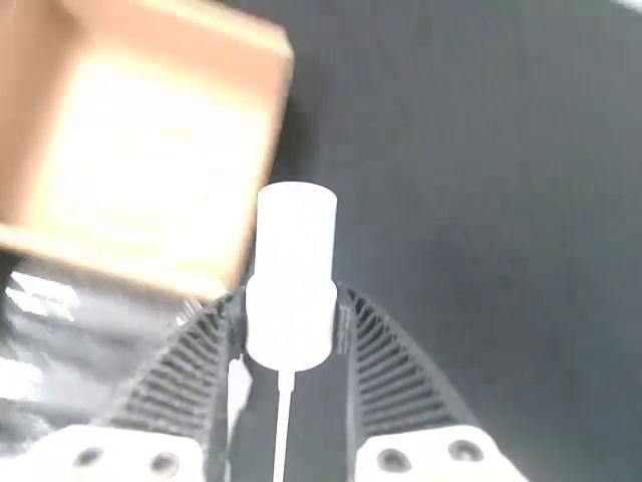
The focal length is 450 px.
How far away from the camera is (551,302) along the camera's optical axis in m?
0.319

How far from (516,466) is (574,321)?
0.106 metres

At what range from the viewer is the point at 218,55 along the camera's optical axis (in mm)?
287

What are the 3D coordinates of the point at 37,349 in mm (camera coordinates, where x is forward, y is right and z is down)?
(250, -152, 63)

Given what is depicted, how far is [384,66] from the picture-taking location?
34.0 cm

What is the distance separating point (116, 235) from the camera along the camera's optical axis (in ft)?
0.925

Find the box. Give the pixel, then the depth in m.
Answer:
(131, 151), 0.296 m

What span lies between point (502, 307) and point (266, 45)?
9.06 inches

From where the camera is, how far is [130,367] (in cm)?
25.4

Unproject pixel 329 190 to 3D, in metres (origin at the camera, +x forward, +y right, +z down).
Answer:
(0.310, 0.010, -0.031)

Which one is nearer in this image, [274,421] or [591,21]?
[274,421]

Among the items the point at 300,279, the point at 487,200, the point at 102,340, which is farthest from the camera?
the point at 487,200

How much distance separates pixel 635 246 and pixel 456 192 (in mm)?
145

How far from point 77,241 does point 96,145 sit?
0.209 ft

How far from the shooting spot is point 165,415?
3.34 inches

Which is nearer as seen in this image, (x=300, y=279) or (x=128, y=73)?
(x=300, y=279)

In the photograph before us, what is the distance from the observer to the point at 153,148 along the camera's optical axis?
298 millimetres

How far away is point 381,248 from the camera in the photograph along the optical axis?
308mm
